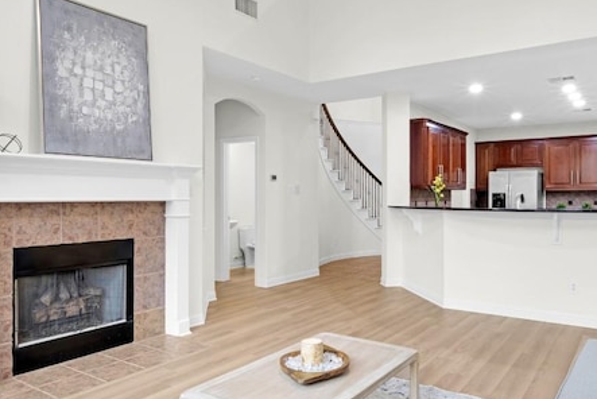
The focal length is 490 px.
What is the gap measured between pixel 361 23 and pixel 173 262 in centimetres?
338

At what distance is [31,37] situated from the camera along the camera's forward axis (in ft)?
11.5

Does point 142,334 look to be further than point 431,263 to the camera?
No

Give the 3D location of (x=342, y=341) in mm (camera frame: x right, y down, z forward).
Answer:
(239, 759, 2578)

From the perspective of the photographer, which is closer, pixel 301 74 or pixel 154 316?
pixel 154 316

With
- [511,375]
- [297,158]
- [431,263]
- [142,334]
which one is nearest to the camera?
[511,375]

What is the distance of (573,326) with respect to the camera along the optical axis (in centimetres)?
445

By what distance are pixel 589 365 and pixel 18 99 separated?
380cm

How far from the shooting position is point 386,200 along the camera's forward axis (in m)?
6.52

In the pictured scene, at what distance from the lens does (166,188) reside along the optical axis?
434 centimetres

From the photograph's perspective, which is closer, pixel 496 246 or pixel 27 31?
pixel 27 31

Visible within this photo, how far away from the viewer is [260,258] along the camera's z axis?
6589 millimetres

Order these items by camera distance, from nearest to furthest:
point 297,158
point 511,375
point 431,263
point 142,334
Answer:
point 511,375 < point 142,334 < point 431,263 < point 297,158

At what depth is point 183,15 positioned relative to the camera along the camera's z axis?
4.53 m

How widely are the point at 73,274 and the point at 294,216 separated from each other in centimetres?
354

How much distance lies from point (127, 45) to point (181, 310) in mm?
2288

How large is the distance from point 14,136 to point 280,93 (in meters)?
3.83

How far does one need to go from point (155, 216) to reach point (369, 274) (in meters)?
4.06

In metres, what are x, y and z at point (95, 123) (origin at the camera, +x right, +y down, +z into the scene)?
(-1.53, -0.57, 3.76)

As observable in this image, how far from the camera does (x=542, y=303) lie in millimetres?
4731

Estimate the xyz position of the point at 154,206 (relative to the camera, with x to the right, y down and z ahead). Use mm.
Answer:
(-1273, 68, 4384)

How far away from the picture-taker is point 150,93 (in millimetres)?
4229

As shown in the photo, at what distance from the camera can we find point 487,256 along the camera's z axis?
16.6 ft
